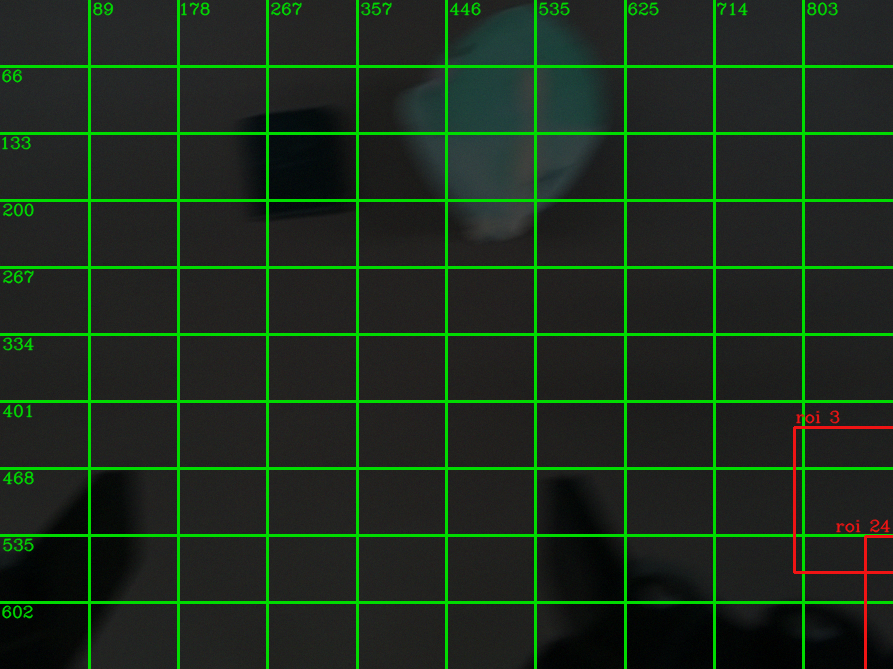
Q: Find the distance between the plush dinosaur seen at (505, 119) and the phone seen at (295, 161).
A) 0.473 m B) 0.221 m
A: B)
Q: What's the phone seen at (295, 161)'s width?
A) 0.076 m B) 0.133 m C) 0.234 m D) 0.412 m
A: A)
